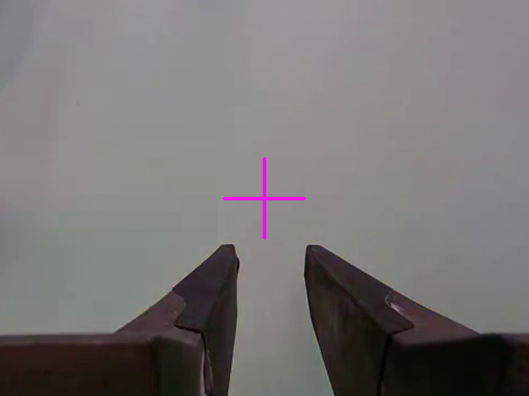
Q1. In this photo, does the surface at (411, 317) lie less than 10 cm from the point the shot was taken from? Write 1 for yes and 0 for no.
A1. 1

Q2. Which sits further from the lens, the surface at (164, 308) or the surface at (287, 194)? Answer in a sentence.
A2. Comparing the surface at (164, 308) and the surface at (287, 194), the more distant object is the surface at (287, 194).

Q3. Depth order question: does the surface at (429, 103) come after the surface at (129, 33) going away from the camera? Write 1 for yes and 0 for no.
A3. 0

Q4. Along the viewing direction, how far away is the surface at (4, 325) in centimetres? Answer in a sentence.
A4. The distance between the lens and the surface at (4, 325) is 18.4 cm.

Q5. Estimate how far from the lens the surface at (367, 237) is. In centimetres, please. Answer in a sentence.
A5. Looking through the camera, the surface at (367, 237) is about 17.7 cm away.

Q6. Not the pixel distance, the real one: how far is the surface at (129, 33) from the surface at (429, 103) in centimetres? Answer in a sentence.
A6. In the real scene, the surface at (129, 33) and the surface at (429, 103) are separated by 22.5 cm, point to point.

